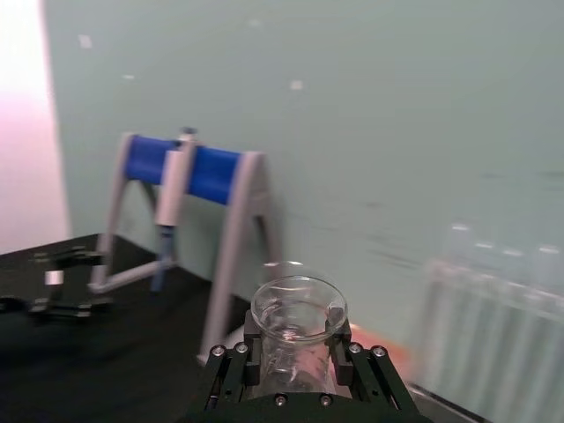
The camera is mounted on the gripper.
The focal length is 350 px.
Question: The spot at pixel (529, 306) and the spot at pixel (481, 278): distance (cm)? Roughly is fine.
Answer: about 5 cm

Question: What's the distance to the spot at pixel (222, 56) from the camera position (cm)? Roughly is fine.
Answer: about 54 cm

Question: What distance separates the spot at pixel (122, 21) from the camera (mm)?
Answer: about 688 mm

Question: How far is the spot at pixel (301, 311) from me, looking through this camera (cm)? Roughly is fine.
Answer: about 16 cm

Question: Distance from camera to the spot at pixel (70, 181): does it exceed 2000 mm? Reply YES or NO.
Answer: NO

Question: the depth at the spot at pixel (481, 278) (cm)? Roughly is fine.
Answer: about 35 cm

